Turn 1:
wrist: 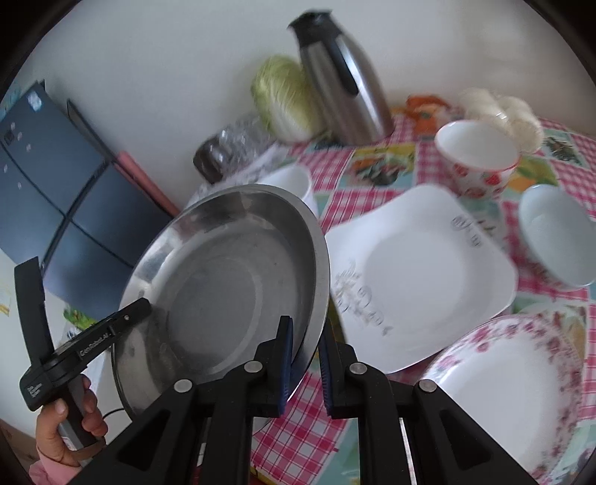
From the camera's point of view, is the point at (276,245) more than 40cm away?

No

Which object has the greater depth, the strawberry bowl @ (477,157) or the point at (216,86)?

The point at (216,86)

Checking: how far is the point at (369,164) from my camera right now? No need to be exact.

33cm

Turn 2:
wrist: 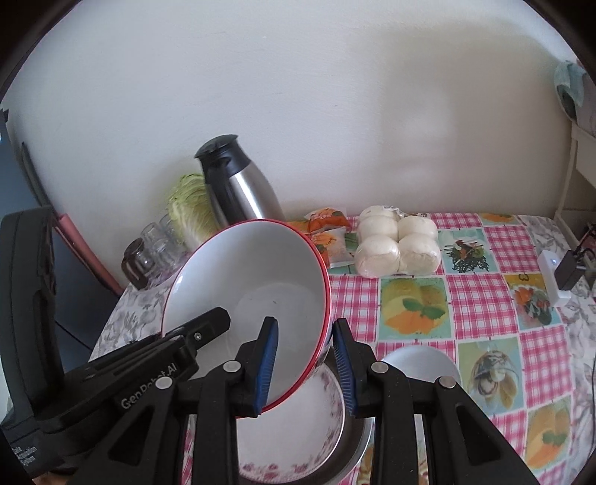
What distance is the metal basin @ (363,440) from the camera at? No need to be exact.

18cm

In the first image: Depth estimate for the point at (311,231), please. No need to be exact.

14cm

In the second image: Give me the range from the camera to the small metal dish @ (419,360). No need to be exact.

24cm

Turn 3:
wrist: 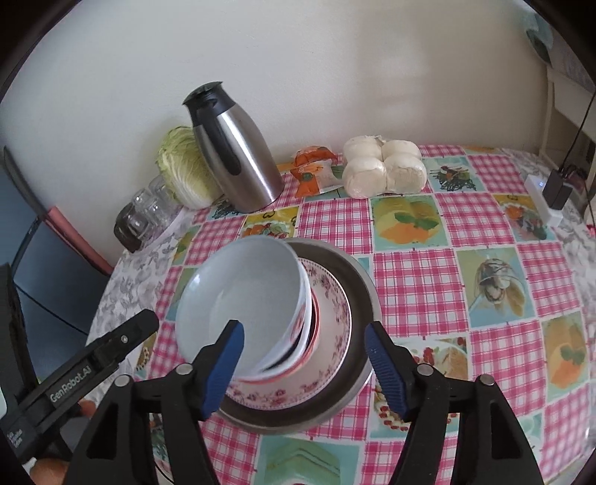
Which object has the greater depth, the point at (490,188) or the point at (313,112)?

The point at (313,112)

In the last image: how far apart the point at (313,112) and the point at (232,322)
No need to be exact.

52cm

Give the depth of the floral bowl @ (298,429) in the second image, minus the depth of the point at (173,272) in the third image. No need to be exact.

-21cm

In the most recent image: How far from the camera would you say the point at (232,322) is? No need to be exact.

11cm

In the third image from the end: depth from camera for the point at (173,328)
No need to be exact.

19cm

